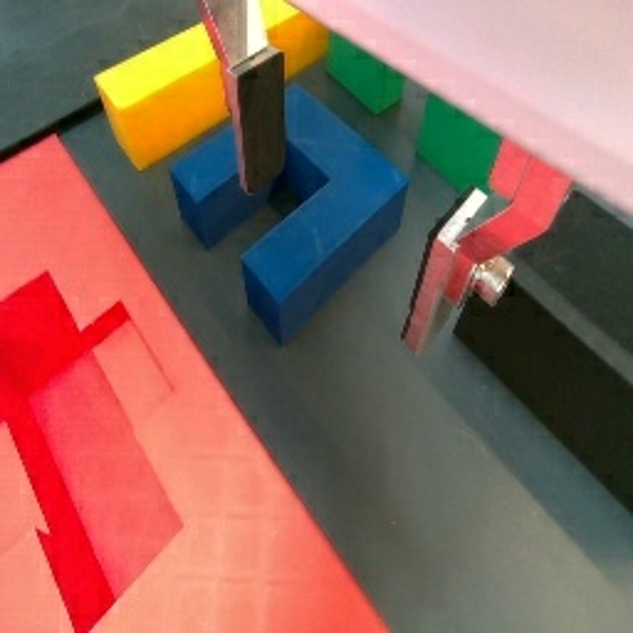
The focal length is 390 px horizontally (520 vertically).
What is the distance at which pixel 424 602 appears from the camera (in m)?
0.16

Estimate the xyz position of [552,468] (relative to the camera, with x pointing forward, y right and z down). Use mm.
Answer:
(183, 116, 53)

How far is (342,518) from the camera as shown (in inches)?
6.75

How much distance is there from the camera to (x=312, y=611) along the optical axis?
4.30 inches

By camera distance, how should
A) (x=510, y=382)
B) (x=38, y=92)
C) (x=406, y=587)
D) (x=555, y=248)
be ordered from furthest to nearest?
(x=38, y=92)
(x=555, y=248)
(x=510, y=382)
(x=406, y=587)

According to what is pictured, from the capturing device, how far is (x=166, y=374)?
0.461 ft

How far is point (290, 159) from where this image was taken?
0.24 m

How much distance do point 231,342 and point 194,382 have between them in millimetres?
70

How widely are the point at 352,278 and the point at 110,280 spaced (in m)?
0.13

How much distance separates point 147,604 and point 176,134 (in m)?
0.23

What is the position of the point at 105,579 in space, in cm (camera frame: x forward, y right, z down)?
(15.0, -8.0, 7.6)

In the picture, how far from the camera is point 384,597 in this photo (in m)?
0.16

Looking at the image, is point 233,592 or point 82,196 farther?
point 82,196

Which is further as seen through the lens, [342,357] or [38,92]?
[38,92]

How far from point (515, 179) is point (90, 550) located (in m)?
0.18

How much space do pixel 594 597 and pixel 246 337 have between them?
0.590 feet

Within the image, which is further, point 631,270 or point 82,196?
point 631,270

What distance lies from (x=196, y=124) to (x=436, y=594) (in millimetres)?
262

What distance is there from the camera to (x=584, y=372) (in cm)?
16.1

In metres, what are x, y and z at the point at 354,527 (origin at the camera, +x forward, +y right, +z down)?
(0.170, 0.020, 0.069)

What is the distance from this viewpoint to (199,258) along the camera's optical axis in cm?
23.4

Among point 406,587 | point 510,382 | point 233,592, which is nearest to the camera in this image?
point 233,592

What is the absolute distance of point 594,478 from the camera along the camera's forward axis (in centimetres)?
18.1
